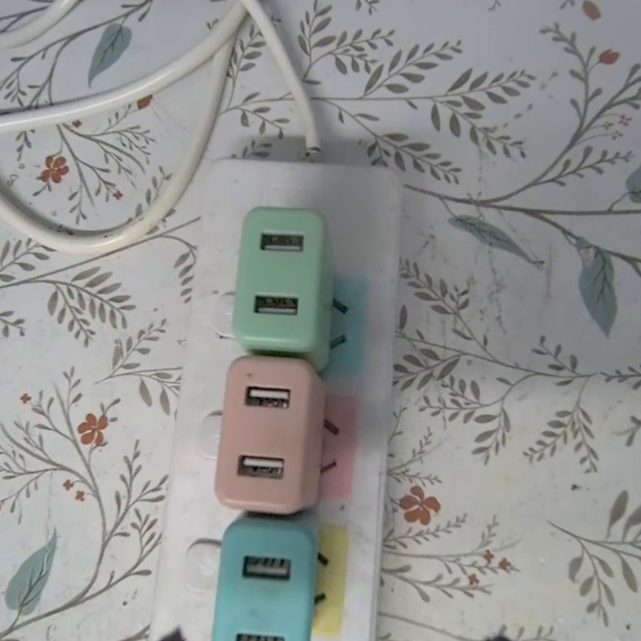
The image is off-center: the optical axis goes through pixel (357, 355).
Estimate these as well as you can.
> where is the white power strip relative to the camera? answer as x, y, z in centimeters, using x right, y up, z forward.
(-5.2, -2.3, 20.0)
